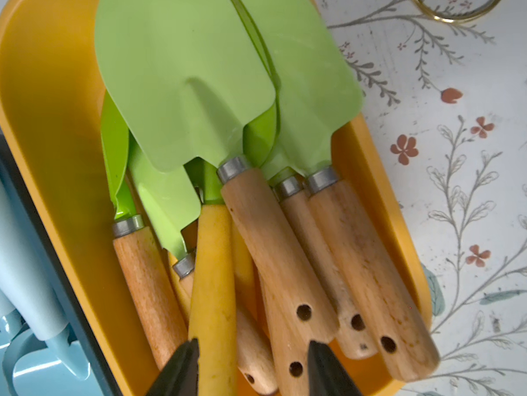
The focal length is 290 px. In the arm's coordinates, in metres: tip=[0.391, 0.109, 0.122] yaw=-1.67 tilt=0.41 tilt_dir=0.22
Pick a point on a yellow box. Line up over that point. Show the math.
Yellow box: at (47, 87)
Where the gripper would land: (270, 303)
Error right in the image ~ -0.136 m
Error up in the image ~ 0.102 m
Image right, in the arm's axes = (cos(yaw), sin(yaw)) = (cos(-1.67), sin(-1.67)) = (-0.099, -0.995)
Image up, in the arm's axes = (-sin(yaw), cos(yaw)) = (0.995, -0.099)
Move = error right * image right + error up * image up = -0.136 * (-0.099, -0.995) + 0.102 * (0.995, -0.099) = (0.115, 0.125) m
Target = tip + move = (0.391, 0.109) + (0.115, 0.125) = (0.506, 0.234) m
Length of the move = sqrt(0.115**2 + 0.125**2) = 0.170 m
Lined up before the move (within 0.02 m)? 0.170 >= 0.02, so no
